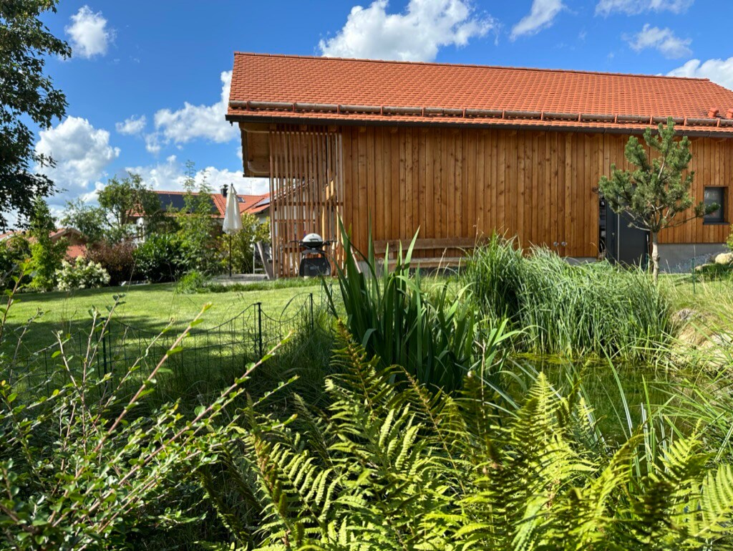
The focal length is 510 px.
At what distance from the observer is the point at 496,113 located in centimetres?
1192

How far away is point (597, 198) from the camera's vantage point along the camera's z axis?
41.0ft

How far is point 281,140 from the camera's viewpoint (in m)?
11.2

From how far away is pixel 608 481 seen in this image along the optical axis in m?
0.86

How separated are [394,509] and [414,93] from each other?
13.5 meters

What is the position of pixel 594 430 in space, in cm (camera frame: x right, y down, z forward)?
(72, 49, 162)

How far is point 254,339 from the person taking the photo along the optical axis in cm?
342

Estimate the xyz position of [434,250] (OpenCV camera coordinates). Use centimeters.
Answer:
(156, -58, 1184)

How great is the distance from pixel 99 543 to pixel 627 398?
9.79 ft

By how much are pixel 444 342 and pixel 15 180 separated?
15231mm

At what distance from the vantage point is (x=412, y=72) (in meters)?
14.9

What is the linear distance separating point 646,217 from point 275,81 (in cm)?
896

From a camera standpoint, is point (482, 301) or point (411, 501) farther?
point (482, 301)

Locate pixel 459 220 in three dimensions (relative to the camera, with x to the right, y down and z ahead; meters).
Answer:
(2.15, -1.28, 11.92)

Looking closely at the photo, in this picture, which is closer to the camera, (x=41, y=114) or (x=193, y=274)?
(x=193, y=274)

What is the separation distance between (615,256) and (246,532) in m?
13.6

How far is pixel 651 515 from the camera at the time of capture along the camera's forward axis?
76 cm

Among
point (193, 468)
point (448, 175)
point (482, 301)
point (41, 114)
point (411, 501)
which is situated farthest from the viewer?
point (41, 114)

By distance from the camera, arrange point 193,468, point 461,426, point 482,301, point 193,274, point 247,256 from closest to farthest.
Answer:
point 461,426 → point 193,468 → point 482,301 → point 193,274 → point 247,256

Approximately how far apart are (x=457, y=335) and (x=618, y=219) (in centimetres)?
1201

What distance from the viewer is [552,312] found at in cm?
436

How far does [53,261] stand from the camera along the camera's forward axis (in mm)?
13633
